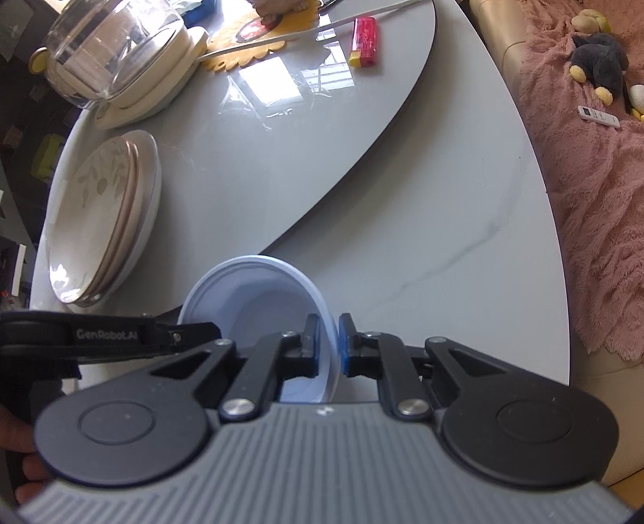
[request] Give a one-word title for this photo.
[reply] Tabletop
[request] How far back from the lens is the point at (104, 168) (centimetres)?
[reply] It's about 27.2 centimetres away.
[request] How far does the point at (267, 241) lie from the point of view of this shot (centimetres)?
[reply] I'd estimate 21.2 centimetres.
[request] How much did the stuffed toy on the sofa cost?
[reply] I can't tell the stuffed toy's price from the photo.
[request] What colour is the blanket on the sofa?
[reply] Dusty pink
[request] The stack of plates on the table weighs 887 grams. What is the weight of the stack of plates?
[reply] The stack of plates weighs 887 grams.
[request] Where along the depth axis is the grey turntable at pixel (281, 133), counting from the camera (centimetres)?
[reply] Looks like 23.7 centimetres.
